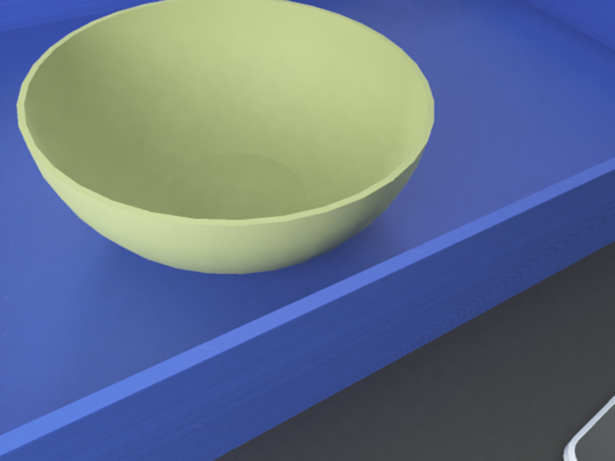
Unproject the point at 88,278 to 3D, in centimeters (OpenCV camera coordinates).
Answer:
(-11.1, 2.4, 29.2)

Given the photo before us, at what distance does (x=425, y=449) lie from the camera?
0.24m

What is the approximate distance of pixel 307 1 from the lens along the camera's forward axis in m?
0.53

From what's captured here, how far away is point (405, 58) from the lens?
311 mm

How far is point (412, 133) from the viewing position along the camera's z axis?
0.30 metres

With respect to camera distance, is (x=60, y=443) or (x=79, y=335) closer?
(x=60, y=443)

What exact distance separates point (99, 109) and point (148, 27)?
0.06 meters

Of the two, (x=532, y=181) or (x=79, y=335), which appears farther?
(x=532, y=181)

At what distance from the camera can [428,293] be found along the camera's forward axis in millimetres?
242

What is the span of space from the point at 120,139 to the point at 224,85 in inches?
3.05

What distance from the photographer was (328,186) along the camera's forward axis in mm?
341

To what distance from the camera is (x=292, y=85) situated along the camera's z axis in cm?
36.9

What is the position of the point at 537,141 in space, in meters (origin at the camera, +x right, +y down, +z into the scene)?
(0.160, -0.062, 0.400)

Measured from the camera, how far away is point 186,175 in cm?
34.5

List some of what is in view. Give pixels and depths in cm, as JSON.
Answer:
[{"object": "bowl", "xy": [226, 130], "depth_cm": 37.0}]

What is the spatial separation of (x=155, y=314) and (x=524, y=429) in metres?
0.18

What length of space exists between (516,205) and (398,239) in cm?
9.1

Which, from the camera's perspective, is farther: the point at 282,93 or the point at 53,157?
the point at 282,93
